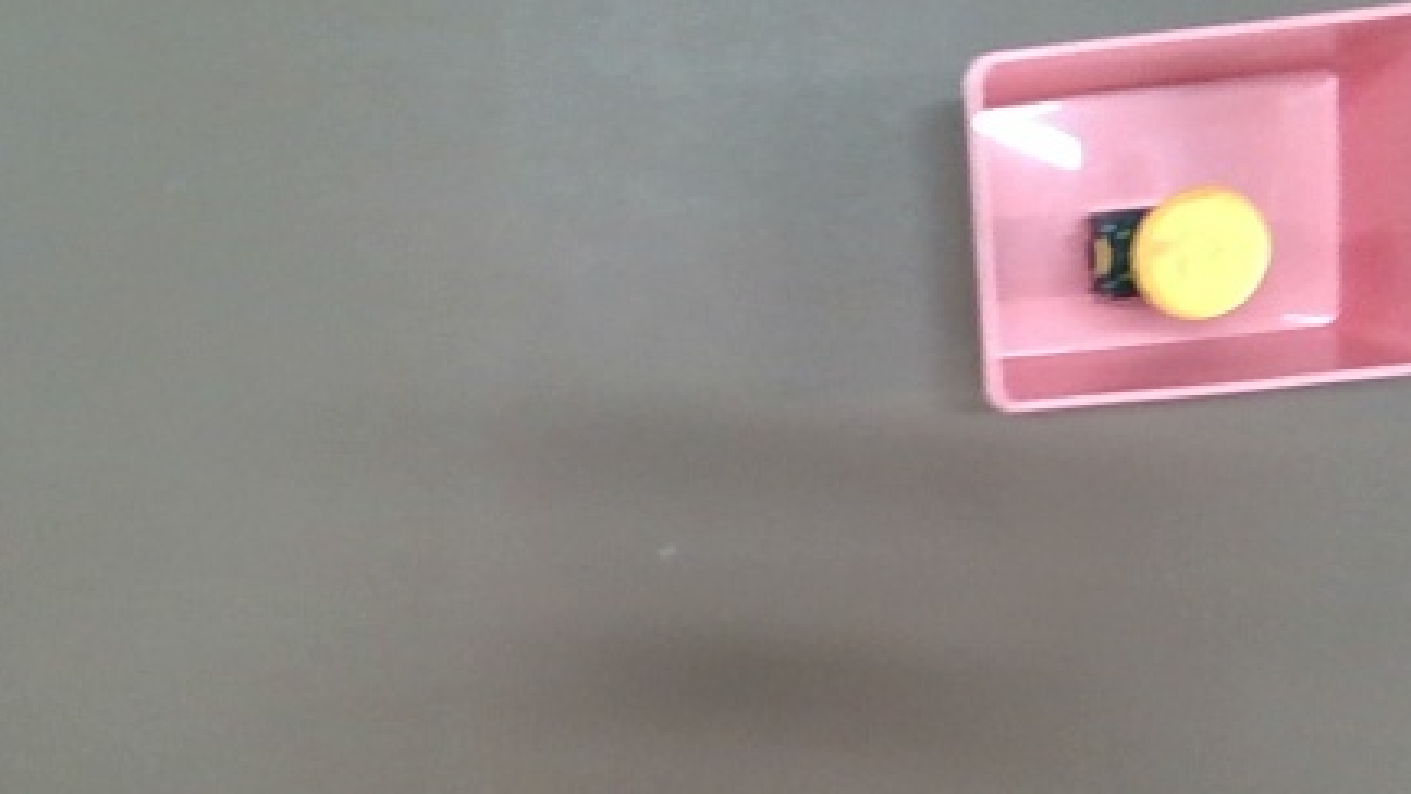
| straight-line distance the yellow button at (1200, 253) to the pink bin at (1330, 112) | 11.6 centimeters |
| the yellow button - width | 3.9 centimeters |
